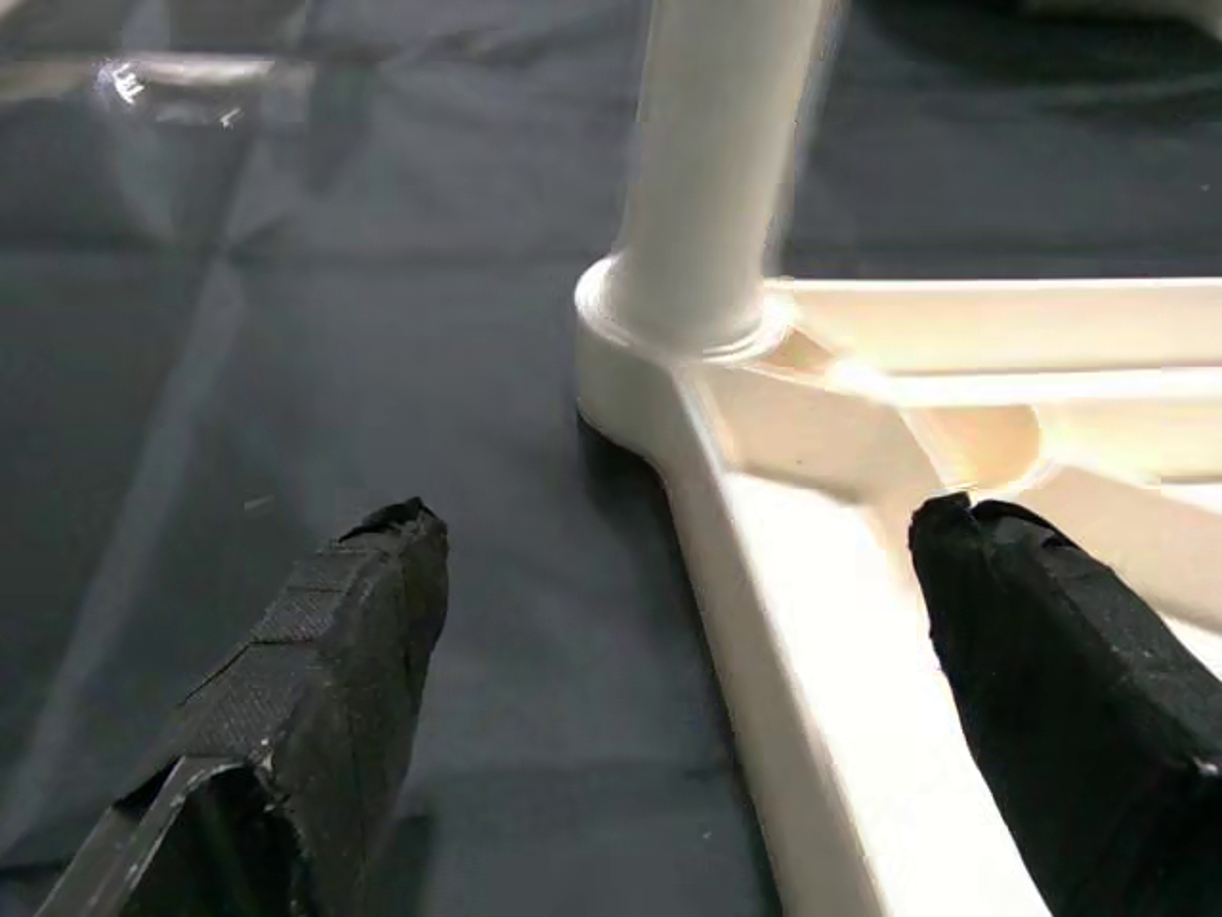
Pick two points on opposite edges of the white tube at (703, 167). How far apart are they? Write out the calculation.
True size: about 3.7 cm
Endpoints: (638, 156), (787, 181)
Apparent size = sqrt((787 - 638)^2 + (181 - 156)^2) = 151 px
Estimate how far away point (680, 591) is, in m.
0.19
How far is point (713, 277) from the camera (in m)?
0.20
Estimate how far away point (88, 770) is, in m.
0.15
